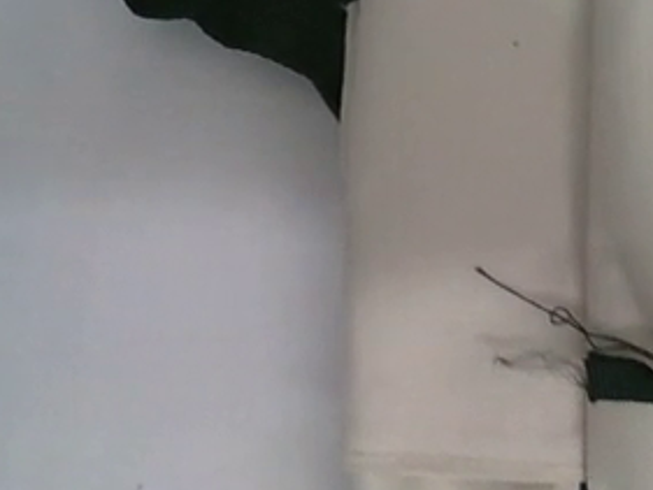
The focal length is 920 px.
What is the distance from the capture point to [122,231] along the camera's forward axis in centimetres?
24.9

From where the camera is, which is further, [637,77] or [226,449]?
[226,449]

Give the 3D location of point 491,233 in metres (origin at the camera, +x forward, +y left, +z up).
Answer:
(0.194, -0.036, 0.002)

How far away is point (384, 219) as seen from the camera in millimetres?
202

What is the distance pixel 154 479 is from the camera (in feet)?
0.783

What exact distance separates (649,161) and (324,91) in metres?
0.093

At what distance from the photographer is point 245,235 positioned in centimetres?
24.5

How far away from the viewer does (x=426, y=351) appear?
0.651 ft

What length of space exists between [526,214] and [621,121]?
2.8cm

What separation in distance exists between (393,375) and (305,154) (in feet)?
0.239

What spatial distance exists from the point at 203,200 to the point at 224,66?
1.46 inches

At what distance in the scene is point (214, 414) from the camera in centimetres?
23.9

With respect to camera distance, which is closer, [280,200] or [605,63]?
[605,63]

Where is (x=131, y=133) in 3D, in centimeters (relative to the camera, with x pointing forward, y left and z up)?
(25.3, 5.1, 2.9)

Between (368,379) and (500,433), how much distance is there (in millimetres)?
32

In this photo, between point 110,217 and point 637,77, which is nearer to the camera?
point 637,77

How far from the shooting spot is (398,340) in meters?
0.201

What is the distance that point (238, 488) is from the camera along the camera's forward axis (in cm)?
23.6

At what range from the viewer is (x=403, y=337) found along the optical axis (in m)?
0.200

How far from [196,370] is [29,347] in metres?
0.044

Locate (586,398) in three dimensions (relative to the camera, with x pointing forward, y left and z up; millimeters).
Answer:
(189, -55, -33)
